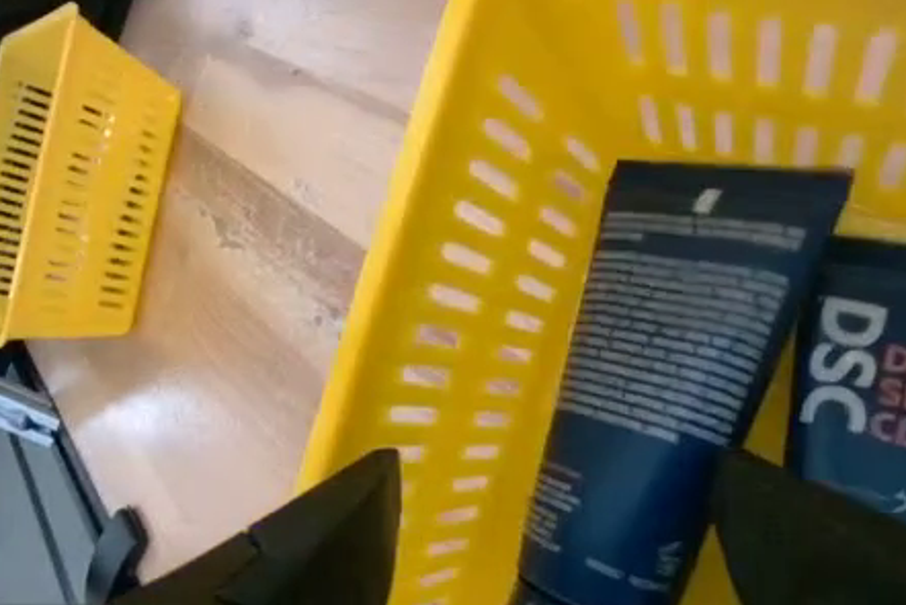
<question>The yellow tray at (78, 130) sits on which side of the fingers, left or right?</question>
<answer>left</answer>
<question>What forward distance along the approach axis separates the fingertips from the yellow tray at (78, 130)? Use centimetres.</question>
<answer>21.1</answer>
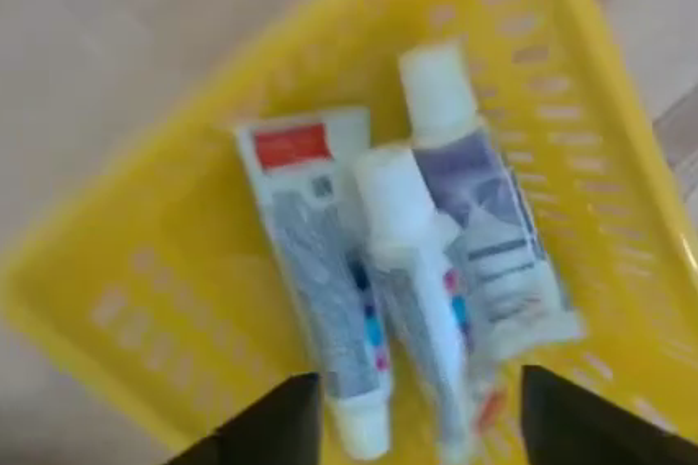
<question>The tube at (300, 149) sits on which side of the fingers, left or right?</question>
<answer>left</answer>
<question>What forward distance along the approach axis separates the fingertips from the tube at (300, 149)? Use centimetres.</question>
<answer>3.7</answer>
